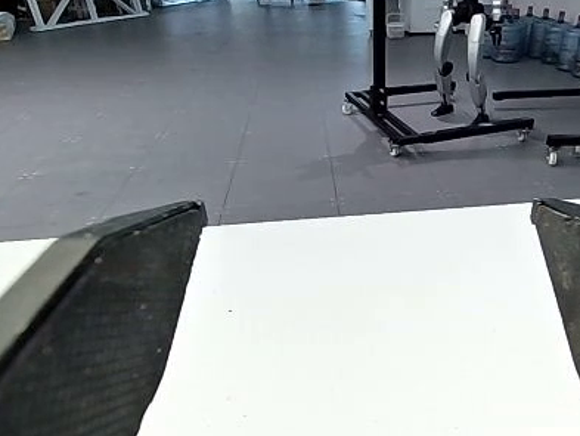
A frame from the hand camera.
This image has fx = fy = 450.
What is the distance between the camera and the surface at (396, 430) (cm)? 26.2 cm
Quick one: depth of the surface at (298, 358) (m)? 0.316 m
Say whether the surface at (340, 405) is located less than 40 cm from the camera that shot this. Yes
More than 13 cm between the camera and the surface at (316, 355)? Yes
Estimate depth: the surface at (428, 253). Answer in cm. 39.8 cm
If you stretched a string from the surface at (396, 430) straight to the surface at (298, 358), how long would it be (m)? 0.082 m
